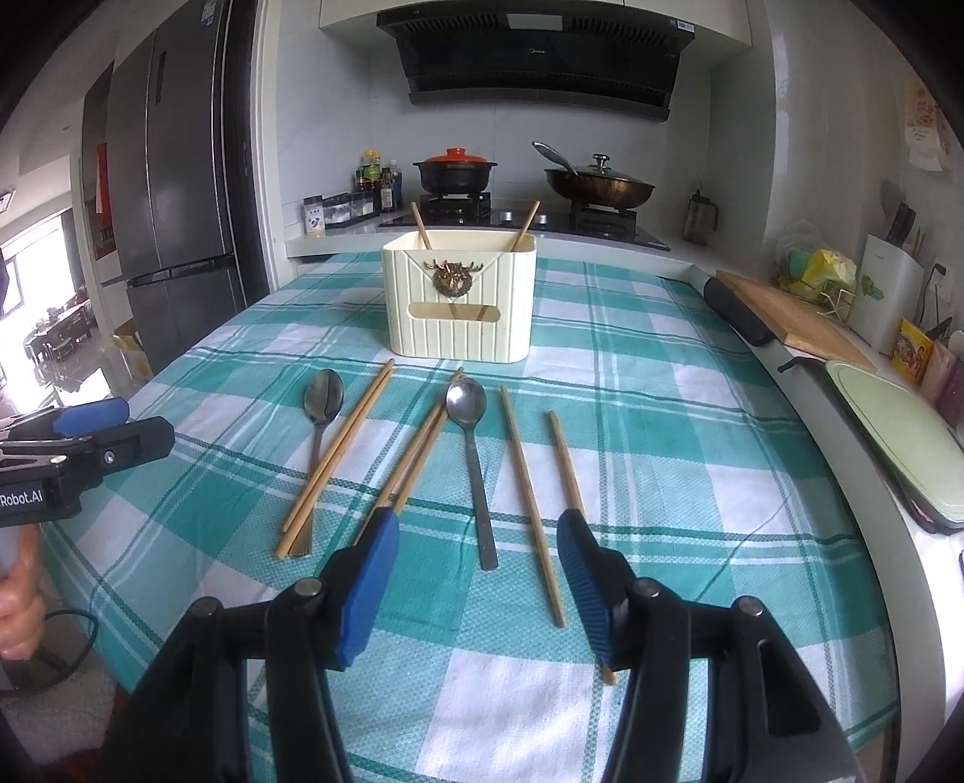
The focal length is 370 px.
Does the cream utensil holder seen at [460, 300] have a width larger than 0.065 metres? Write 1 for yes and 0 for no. 1
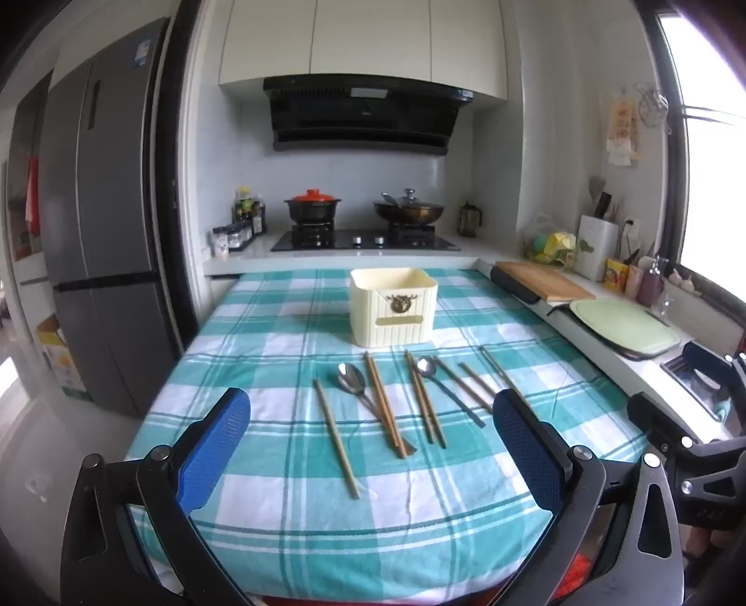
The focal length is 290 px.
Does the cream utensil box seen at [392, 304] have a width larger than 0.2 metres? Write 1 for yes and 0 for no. 0
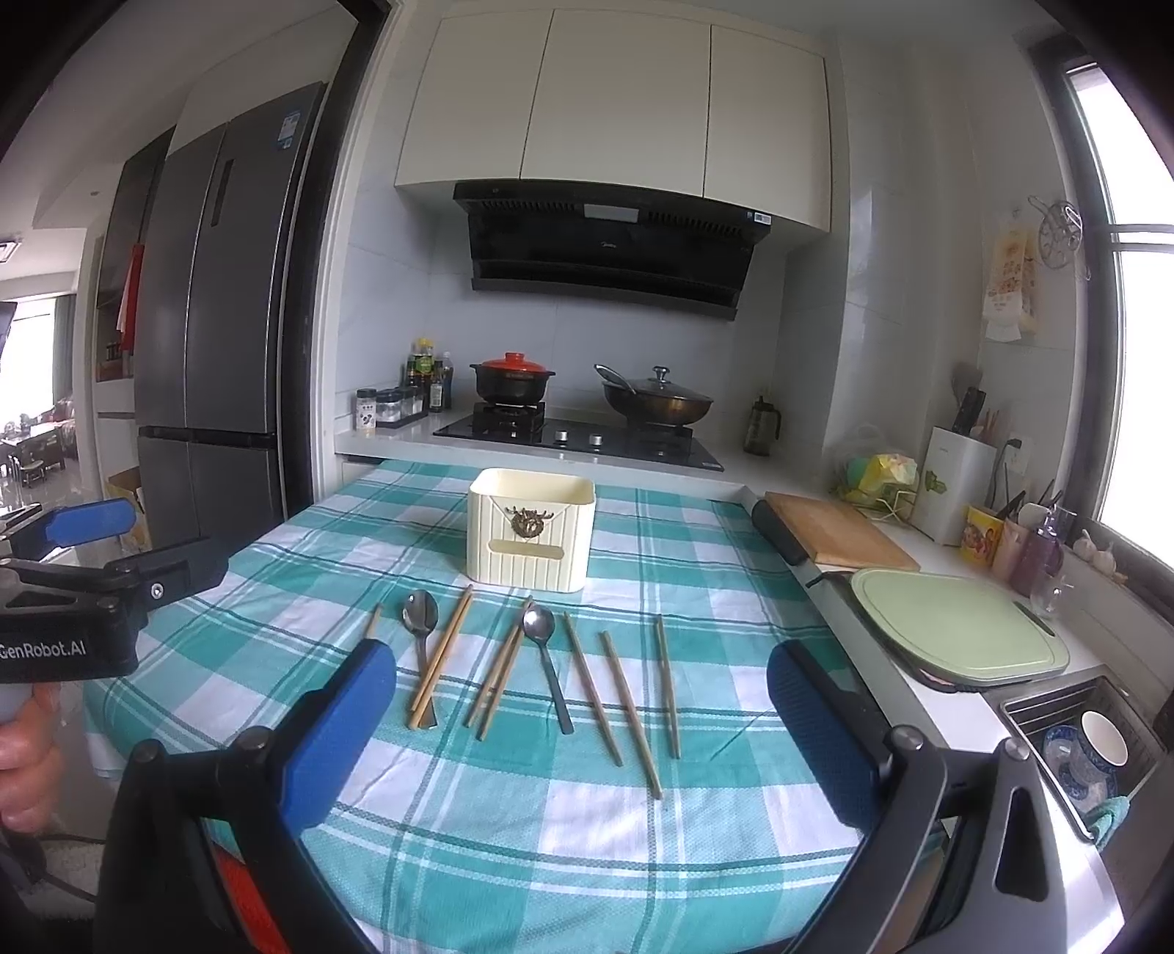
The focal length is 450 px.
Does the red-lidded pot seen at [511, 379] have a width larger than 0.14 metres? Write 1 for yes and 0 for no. 1
